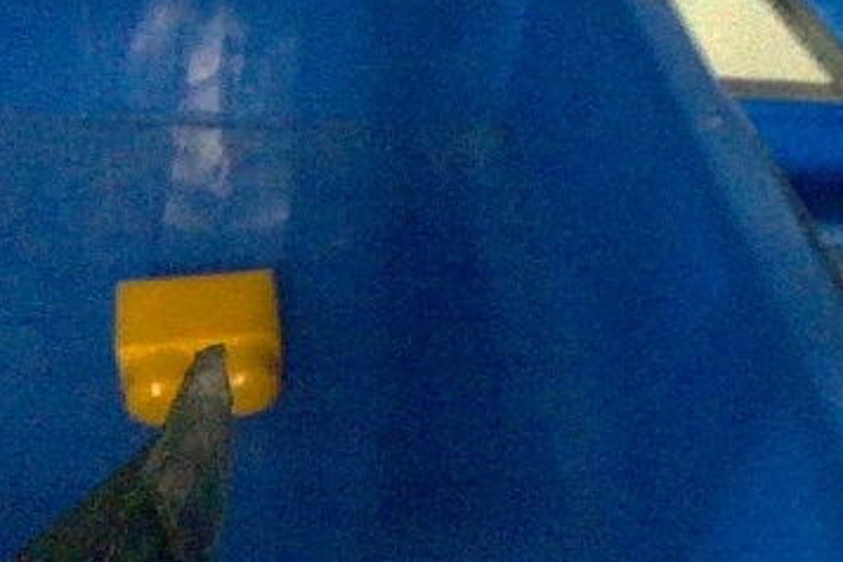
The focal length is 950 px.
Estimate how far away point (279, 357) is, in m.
0.38
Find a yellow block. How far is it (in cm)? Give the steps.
Location: (178, 317)
Edges: (119, 354), (279, 340)
Apparent size = √((279 - 119)² + (354 - 340)²) = 161 px
Real size ≈ 6.1 cm
Distance from the camera = focal length · real size / apparent size = 950 · 6.1 / 161 = 36.0 cm
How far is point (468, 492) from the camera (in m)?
0.38
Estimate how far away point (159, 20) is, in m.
0.50
